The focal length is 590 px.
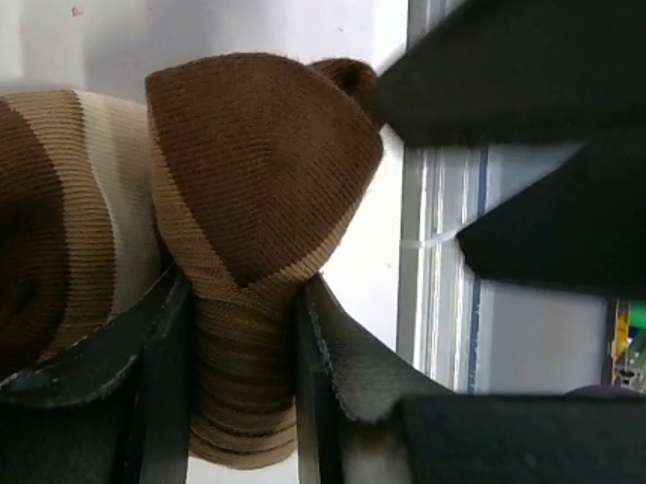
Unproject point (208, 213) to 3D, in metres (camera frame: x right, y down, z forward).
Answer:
(-0.022, -0.006, 0.113)

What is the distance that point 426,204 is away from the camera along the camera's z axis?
0.275 meters

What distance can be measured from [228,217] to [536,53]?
6.2 centimetres

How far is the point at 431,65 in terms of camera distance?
0.083 metres

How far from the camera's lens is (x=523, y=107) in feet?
0.241

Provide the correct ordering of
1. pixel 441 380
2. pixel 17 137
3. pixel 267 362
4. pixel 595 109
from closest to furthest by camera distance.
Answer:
pixel 595 109
pixel 17 137
pixel 267 362
pixel 441 380

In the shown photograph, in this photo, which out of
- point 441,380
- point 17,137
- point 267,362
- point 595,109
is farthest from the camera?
point 441,380

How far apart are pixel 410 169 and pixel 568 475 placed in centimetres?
23.6

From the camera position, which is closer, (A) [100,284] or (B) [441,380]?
(A) [100,284]

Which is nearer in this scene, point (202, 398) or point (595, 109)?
point (595, 109)

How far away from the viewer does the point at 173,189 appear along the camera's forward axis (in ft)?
0.367

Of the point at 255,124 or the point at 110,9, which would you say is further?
the point at 110,9

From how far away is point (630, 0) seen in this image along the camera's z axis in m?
0.072

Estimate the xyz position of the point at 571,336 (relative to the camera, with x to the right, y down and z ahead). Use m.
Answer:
(0.212, 0.081, 0.528)

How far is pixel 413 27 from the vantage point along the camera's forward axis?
252mm

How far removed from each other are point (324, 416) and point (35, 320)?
0.068 m

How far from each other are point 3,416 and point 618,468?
1.54 inches

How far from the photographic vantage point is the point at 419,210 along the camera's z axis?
27.4 centimetres

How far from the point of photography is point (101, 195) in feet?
0.360

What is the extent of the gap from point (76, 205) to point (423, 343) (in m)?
0.215

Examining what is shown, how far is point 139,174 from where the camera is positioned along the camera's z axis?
4.63 inches

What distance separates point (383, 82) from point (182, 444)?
0.254 feet

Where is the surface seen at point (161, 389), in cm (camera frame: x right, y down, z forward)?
(-2.5, 2.3, 9.0)
